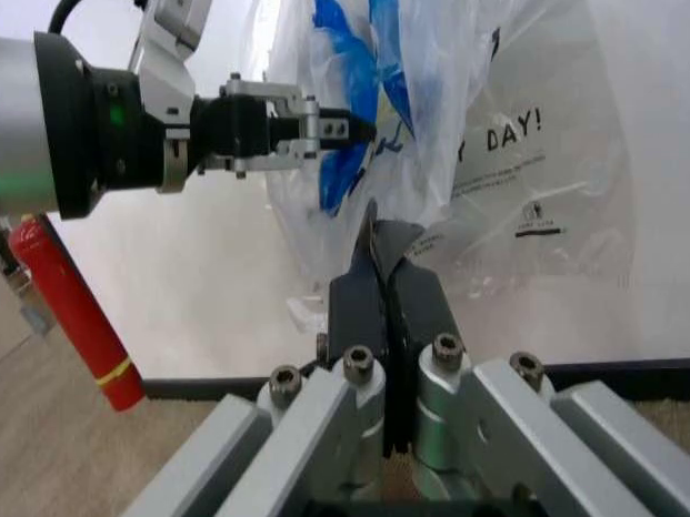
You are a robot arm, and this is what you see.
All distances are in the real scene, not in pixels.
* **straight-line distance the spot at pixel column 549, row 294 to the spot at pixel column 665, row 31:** 23.7 cm
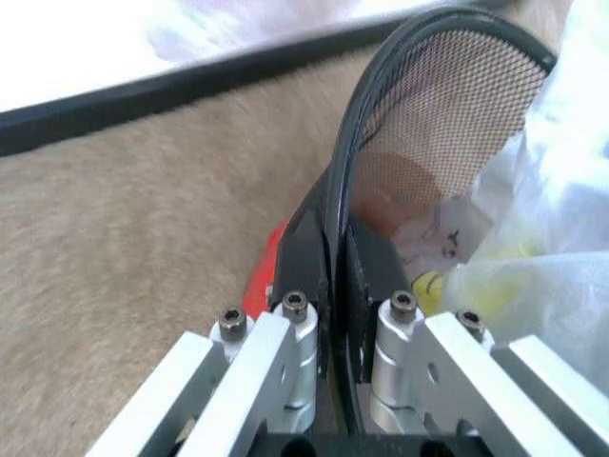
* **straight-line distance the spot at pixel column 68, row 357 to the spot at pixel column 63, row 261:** 7.9 cm
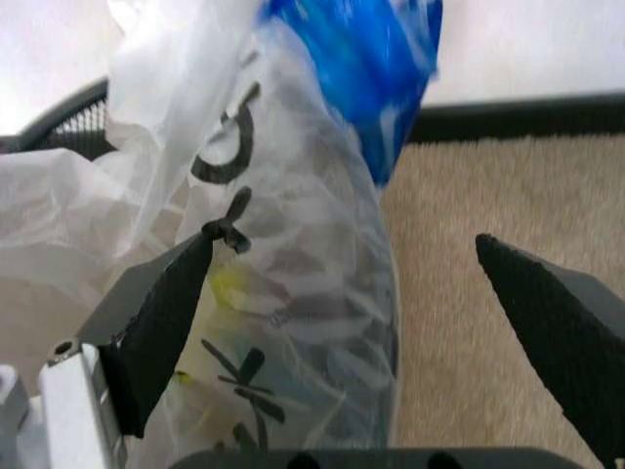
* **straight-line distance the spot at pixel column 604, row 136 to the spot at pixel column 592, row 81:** 7.5 cm
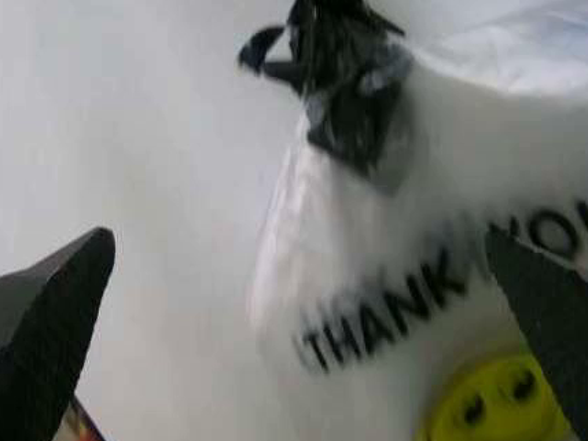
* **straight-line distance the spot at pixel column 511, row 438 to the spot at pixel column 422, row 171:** 15.5 cm
